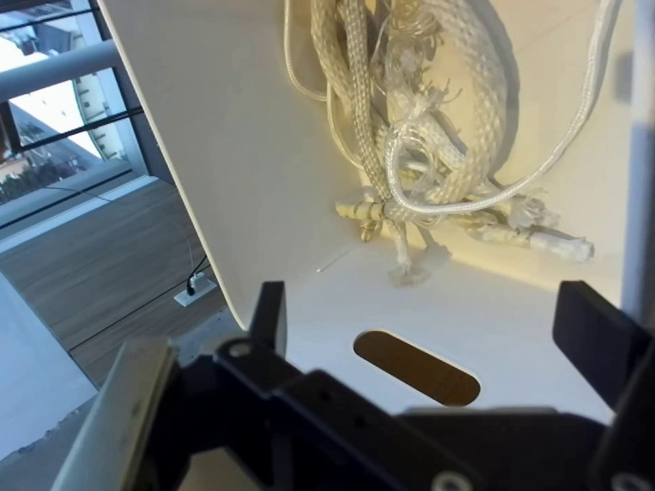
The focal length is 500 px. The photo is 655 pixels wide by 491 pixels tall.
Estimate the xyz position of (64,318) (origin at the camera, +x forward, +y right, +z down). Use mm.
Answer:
(1871, -974, 272)

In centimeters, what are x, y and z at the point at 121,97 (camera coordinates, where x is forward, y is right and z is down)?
(259.0, -106.0, -76.0)

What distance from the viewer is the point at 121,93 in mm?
2567

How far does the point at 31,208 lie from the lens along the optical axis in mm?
2589

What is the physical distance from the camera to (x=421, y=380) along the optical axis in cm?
31.6

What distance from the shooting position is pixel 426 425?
9.2 centimetres

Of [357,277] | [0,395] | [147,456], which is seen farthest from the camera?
[0,395]

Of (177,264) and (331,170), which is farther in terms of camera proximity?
(177,264)

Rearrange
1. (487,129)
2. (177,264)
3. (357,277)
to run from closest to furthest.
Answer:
(487,129) < (357,277) < (177,264)

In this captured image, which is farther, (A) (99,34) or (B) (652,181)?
(A) (99,34)

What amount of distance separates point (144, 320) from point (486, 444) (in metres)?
1.841

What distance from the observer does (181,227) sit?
87.94 inches

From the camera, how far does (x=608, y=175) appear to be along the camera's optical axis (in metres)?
0.278

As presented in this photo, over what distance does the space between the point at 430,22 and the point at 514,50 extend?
0.053m

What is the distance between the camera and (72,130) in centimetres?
174.2

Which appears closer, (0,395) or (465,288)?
(465,288)

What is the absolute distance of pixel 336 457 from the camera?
0.266ft

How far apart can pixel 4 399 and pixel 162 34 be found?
169.3 centimetres

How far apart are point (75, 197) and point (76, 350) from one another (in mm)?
1254

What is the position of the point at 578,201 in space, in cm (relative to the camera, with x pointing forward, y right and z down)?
(29.7, 15.0, -2.6)

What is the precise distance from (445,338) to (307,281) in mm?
140

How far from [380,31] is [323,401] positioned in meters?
0.293

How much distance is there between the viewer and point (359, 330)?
0.367m
